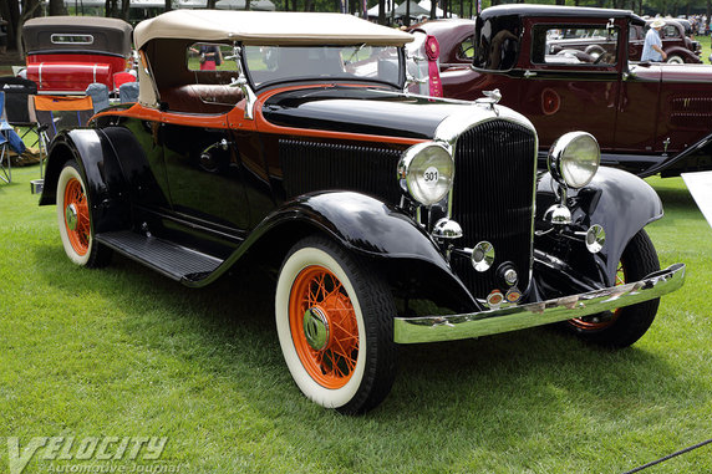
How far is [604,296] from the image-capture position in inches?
118

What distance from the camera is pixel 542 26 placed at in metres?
7.59

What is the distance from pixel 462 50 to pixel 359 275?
24.5 ft

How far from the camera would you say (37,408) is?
3.04 meters

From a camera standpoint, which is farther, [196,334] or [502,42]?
[502,42]

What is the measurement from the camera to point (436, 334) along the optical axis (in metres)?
2.68

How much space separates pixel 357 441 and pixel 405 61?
257cm

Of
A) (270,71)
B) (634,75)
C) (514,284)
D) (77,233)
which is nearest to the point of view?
(514,284)

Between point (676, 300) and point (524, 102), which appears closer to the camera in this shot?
point (676, 300)

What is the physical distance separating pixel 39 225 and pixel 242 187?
10.4ft

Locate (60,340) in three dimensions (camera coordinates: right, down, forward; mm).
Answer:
(-1594, 557, 3776)

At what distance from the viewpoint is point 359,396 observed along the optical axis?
2893mm

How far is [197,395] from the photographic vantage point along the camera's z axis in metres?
3.21

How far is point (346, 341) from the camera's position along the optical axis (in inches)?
122

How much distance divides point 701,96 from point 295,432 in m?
6.58

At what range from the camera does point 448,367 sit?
350 cm

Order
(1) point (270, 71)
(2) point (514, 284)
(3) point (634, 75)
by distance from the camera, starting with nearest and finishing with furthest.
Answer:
1. (2) point (514, 284)
2. (1) point (270, 71)
3. (3) point (634, 75)

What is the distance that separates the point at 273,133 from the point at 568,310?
176 cm

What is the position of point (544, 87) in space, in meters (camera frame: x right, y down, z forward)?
(2.06, -1.63, 7.70)

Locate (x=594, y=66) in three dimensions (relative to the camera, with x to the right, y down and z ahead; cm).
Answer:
(255, -183, 754)

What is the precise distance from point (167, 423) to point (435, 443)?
43.8 inches

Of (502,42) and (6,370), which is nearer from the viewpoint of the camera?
(6,370)

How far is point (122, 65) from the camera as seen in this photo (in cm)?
1174
